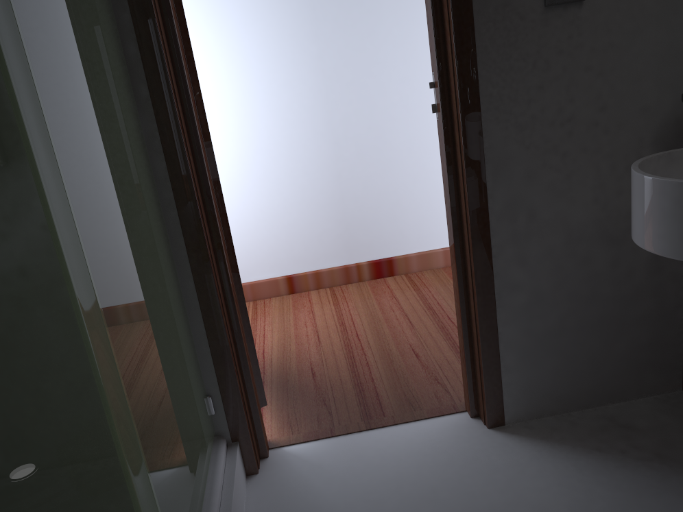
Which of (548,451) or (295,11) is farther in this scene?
(295,11)

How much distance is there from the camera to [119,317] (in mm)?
1138

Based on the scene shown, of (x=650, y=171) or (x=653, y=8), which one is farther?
(x=653, y=8)

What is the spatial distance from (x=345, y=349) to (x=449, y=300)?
25.7 inches

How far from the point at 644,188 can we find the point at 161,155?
118 cm

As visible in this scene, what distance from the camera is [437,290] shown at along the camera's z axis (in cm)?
315

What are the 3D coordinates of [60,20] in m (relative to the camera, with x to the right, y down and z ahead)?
(-0.51, -0.42, 1.10)

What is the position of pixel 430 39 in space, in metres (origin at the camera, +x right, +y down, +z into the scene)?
(0.25, -0.61, 1.71)

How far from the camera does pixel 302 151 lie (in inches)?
127

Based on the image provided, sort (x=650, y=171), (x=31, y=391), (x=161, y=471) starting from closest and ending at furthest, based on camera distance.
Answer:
(x=31, y=391), (x=161, y=471), (x=650, y=171)

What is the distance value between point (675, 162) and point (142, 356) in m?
1.32

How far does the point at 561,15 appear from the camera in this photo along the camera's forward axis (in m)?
1.62

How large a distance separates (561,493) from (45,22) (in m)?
1.63

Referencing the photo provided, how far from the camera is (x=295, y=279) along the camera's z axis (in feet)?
11.1

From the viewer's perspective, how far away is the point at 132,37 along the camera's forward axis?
5.01 feet

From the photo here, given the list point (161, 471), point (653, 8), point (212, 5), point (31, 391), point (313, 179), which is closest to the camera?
point (31, 391)

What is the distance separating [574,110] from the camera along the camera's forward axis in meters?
1.70

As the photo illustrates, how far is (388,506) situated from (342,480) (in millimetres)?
186

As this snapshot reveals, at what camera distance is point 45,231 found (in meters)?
0.91

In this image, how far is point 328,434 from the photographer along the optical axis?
2062mm

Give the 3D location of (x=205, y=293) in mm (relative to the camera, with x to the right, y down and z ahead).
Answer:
(-388, 106, 1735)

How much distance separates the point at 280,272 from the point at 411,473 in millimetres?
1767

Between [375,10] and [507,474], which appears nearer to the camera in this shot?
[507,474]
